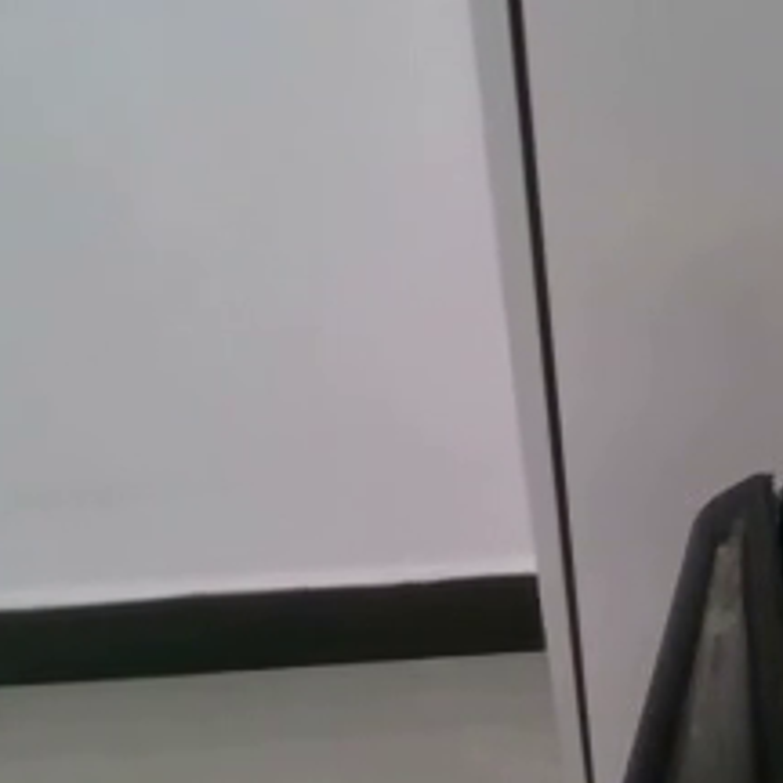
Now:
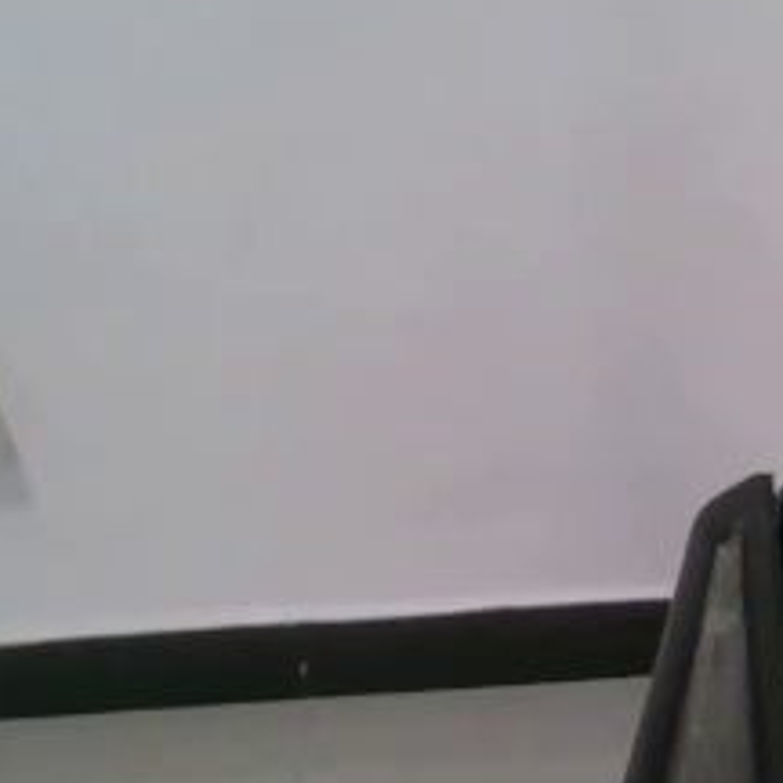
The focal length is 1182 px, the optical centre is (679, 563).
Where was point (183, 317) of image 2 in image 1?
out of view
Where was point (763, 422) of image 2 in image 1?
[447, 397]
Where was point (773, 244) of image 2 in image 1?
[419, 200]
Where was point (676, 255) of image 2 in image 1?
[305, 213]
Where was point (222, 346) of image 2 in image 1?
out of view
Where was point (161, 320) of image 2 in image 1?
out of view
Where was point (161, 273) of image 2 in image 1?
out of view
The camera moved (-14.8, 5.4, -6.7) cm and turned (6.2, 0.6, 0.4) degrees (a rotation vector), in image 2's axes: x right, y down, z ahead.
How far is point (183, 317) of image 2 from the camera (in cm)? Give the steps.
Match in image 1: out of view, so can't triangulate
Estimated depth ≈ 52.3 cm
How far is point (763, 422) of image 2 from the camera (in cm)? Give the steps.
Match in image 1: (447, 397)
Lens distortion: small
Without the rotation = (447, 397) rotated by (-6.2, -0.6, -0.4) degrees = (436, 527)
Parallax in x = 436 − 763 = -327 px
Pixels from centre = 436 − 679 = -243 px
Depth = (focal length × move right − pixels from centre × move ahead) / parallax = (1182 × (-14.8) − (-243) × (-6.7)) / (-327) = (-17493.6 − 1628.1) / (-327) = -19121.7 / (-327) = 58.5 cm
